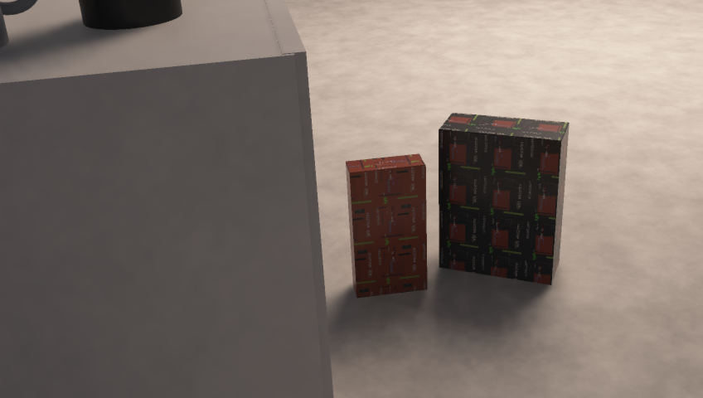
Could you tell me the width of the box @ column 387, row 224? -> 10.0 centimeters
